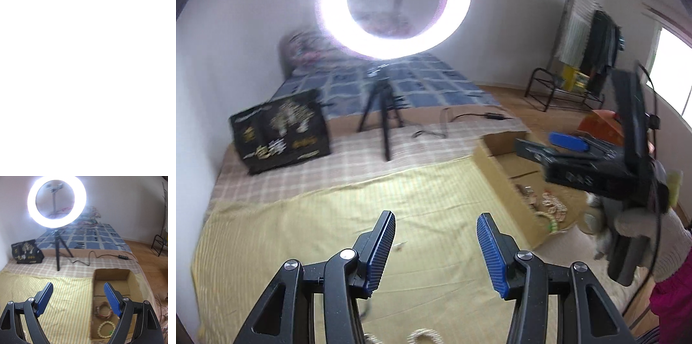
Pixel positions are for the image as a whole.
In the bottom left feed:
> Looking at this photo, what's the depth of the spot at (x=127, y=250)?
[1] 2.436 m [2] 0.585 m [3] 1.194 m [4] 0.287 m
2
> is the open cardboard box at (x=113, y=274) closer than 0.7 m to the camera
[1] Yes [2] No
1
